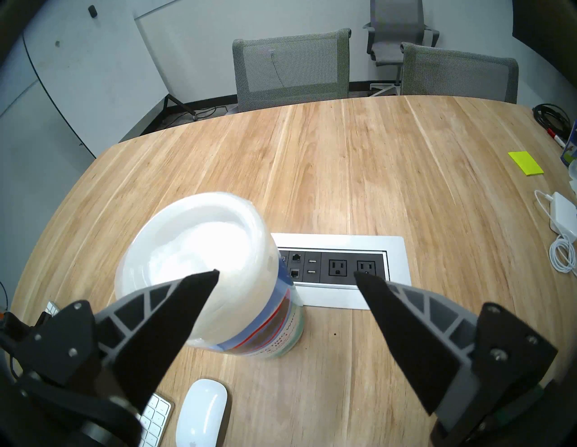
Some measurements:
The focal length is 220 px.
Prompt: Given 20 cm, is the power outlet panel at pixel 342,269 nearer the camera than that?
Response: No.

Prompt: What's the distance between the mouse at pixel 202,411 and the power outlet panel at pixel 342,269? Report lengths in centimeters. Digits only.
Response: 27.1

Prompt: Estimate the camera's range to the mouse at pixel 202,411. Report lengths in centimeters. Digits only.
Response: 23.0

Prompt: distance from camera to the surface at 311,68? Report lengths in centimeters. Digits only.
Response: 72.4

Prompt: Estimate how far from the lens the surface at 278,174 is. Report lengths in centimeters. Digits only.
Response: 49.0

Prompt: How far away does the surface at 294,64 sit from the point where this was shot? Report lengths in centimeters. Digits only.
Response: 73.6

Prompt: Hey, which is nearer the camera, the surface at 179,19 or the surface at 93,72?
Response: surface at 93,72

